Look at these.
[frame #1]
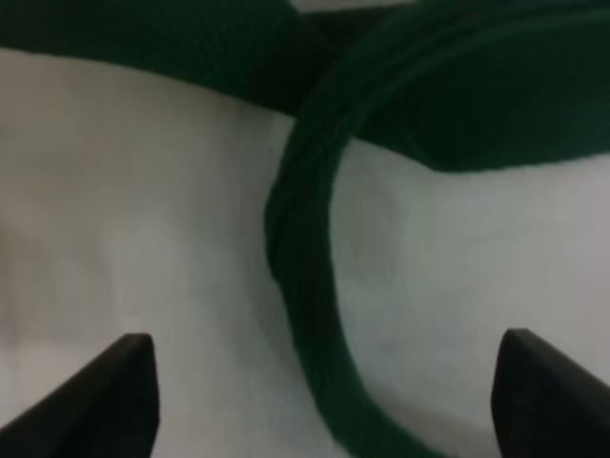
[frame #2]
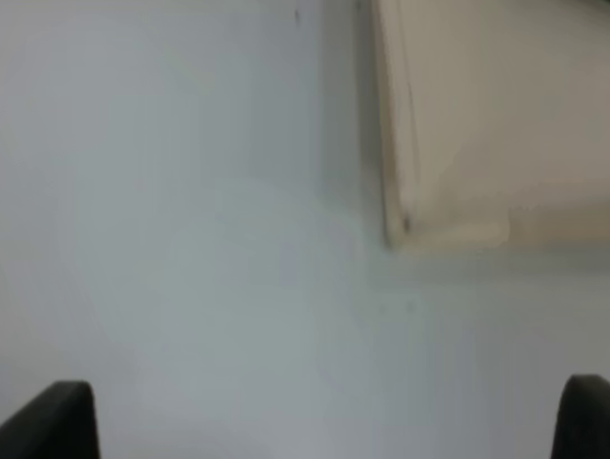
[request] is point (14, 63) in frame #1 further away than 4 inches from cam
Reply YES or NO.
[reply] YES
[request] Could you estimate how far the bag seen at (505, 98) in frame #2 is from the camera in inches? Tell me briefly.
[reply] About 14.1 inches.
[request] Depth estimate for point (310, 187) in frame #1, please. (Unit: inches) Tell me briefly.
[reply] About 6.4 inches.
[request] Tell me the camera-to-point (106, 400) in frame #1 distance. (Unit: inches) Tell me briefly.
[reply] Its depth is about 3.8 inches.
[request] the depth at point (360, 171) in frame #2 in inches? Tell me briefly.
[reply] That's 16.0 inches.
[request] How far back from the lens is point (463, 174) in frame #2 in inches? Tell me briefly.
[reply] Roughly 13.5 inches.
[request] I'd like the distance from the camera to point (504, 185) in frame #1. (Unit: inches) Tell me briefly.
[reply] It's about 6.8 inches away.
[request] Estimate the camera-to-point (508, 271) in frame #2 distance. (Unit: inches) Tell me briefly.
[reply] It's 15.7 inches away.
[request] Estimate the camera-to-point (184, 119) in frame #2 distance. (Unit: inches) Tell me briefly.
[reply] It's 16.2 inches away.
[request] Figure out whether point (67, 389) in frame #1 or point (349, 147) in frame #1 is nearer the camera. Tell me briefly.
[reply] Point (67, 389) in frame #1 is closer to the camera.
